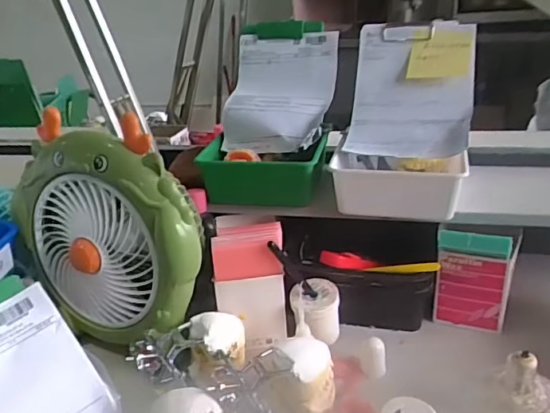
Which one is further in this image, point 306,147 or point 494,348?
point 306,147

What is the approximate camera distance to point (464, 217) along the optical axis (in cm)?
57.6

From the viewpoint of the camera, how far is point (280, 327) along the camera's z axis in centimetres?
60.2

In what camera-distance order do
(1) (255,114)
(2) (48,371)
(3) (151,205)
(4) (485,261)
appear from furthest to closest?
(1) (255,114), (4) (485,261), (3) (151,205), (2) (48,371)

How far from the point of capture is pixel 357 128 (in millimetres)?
639

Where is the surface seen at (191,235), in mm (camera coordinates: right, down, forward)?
(-86, 30, 532)

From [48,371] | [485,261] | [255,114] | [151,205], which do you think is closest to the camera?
[48,371]

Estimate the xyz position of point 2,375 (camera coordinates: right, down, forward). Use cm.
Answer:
(-20.6, 12.8, 38.9)

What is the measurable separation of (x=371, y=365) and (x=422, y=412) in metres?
0.101

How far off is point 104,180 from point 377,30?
1.257 feet

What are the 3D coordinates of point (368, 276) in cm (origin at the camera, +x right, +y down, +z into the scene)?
(11.0, 8.2, 60.2)

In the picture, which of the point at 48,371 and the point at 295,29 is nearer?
the point at 48,371

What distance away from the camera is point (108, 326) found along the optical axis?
1.963ft

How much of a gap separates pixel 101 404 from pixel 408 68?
50.0 centimetres

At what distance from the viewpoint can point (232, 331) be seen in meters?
0.550

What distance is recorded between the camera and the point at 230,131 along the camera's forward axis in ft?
2.279

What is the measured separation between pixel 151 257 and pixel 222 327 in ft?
0.346

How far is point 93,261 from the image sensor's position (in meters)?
0.561

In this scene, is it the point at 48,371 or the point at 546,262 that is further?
the point at 546,262

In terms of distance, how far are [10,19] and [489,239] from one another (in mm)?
2312

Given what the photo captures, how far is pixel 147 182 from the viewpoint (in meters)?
0.517

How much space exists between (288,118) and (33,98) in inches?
33.06

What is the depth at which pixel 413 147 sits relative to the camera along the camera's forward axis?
591mm
